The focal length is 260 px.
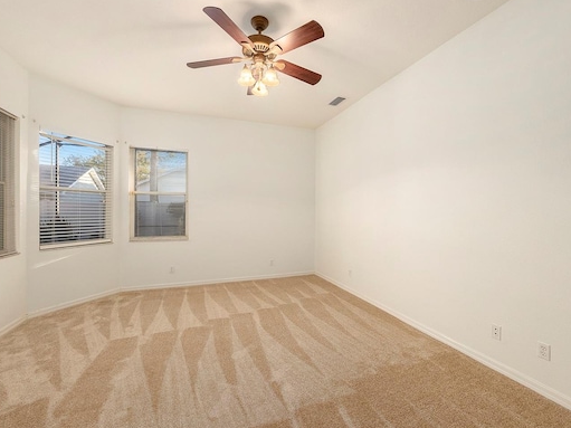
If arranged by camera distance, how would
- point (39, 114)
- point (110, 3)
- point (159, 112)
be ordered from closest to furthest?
point (110, 3), point (39, 114), point (159, 112)

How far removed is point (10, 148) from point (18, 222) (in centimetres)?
86

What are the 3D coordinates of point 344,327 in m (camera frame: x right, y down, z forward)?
(0.67, 1.29, 2.93)

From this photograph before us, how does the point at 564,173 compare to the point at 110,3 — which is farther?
the point at 110,3

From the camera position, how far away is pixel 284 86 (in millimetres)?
3509

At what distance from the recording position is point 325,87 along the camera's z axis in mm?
3536

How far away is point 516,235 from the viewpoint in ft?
6.70

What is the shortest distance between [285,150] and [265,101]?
133cm

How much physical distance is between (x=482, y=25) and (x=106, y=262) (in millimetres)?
5423

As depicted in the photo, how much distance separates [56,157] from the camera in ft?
11.5

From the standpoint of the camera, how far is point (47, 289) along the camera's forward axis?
11.1 ft

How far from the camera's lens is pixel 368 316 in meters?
3.23

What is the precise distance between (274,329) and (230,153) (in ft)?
10.5

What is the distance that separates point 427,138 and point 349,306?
233cm

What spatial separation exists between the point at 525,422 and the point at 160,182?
16.6 ft

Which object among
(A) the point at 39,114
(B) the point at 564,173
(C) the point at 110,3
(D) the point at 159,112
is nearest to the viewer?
(B) the point at 564,173

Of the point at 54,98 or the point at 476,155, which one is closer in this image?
the point at 476,155

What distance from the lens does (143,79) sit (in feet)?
11.0

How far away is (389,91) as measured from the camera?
3.36m

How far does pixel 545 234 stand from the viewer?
6.15 ft

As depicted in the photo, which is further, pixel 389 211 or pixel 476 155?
pixel 389 211

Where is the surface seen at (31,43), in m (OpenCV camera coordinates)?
(-2.54, -1.71, 2.62)

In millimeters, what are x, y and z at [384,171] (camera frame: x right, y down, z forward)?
(1334, -570, 3466)
